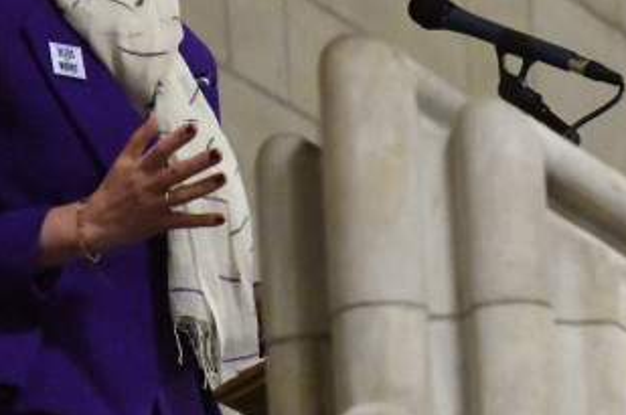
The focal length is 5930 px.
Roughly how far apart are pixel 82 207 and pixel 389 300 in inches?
15.7

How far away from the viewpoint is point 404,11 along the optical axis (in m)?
12.1

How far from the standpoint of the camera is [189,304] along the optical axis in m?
6.22

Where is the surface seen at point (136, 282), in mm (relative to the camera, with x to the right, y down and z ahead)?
(-187, 80, 6292)

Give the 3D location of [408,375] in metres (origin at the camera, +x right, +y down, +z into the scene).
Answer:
(0.10, 0.18, 6.20)

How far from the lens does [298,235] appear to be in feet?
21.0

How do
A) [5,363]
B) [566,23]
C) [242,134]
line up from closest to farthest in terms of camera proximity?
1. [5,363]
2. [242,134]
3. [566,23]

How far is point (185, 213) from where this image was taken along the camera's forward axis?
603 centimetres

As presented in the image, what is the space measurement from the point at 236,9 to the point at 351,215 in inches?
194

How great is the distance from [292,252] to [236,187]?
0.24 meters

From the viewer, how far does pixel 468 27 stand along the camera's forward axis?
781cm

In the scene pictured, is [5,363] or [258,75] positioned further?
[258,75]

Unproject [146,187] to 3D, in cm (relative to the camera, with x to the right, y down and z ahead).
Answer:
(-17, -2, 590)

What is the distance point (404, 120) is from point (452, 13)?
1575mm

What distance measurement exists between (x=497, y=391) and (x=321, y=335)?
221 millimetres

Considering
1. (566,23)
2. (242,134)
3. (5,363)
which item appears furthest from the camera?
(566,23)

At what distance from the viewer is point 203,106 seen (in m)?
6.62

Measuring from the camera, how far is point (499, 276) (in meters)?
6.32

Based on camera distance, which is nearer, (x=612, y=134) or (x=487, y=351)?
(x=487, y=351)

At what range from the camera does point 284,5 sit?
1147 centimetres

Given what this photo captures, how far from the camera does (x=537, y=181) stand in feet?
21.1

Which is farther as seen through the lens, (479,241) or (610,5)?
(610,5)

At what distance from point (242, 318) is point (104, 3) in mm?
373
